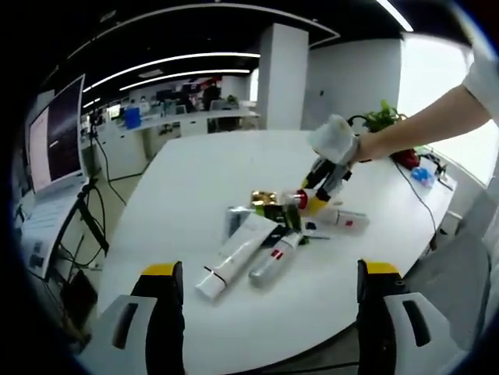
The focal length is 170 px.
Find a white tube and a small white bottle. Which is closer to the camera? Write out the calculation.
White tube: at (255, 228), depth ≈ 29.0 cm
Small white bottle: at (267, 269), depth ≈ 21.6 cm
Depths: 21.6 < 29.0
Answer: small white bottle
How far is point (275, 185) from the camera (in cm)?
47.6
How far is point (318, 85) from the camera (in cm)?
277.7
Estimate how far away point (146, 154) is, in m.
2.183
